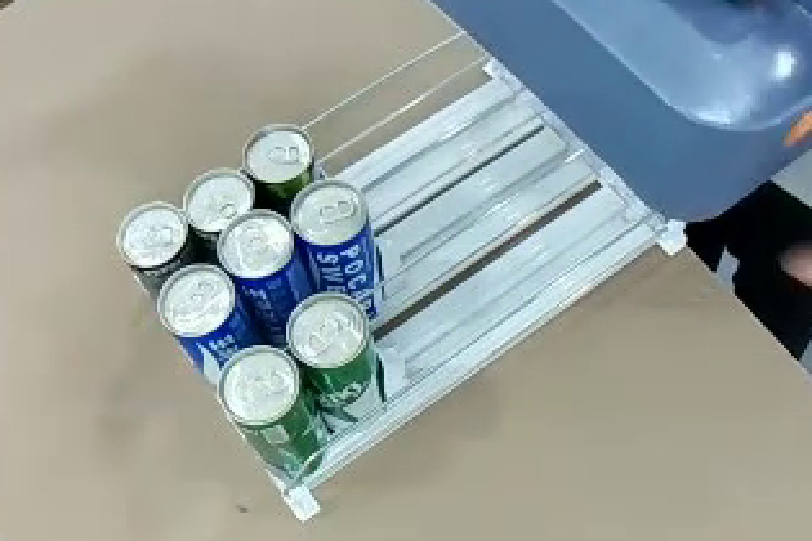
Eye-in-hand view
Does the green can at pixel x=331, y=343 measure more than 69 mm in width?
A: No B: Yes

A

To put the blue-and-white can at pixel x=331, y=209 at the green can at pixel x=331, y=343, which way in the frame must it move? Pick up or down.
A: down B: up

A

